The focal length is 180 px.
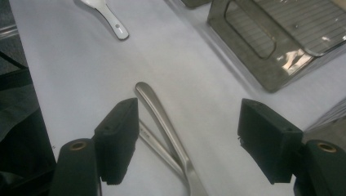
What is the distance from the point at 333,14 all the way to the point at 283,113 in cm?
23.5

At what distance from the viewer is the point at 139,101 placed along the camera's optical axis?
0.21 metres

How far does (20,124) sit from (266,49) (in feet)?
1.07

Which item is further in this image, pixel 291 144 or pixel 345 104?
pixel 345 104

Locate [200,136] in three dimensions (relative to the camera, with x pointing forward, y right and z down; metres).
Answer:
(0.197, 0.031, 0.043)

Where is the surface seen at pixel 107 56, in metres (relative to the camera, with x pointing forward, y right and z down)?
(0.236, -0.087, -0.056)

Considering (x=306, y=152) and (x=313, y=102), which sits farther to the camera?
(x=313, y=102)

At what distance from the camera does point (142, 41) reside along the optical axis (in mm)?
251

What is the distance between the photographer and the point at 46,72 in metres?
0.22

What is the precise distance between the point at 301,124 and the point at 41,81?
32.0 cm

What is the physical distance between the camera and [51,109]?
199 mm

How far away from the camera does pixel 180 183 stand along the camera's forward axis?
0.575ft

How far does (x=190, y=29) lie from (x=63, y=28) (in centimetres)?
18.4

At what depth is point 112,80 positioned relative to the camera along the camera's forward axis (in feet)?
0.72

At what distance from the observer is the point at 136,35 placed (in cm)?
25.6

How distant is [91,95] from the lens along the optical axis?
0.21 metres

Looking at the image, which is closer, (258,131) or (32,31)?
(258,131)
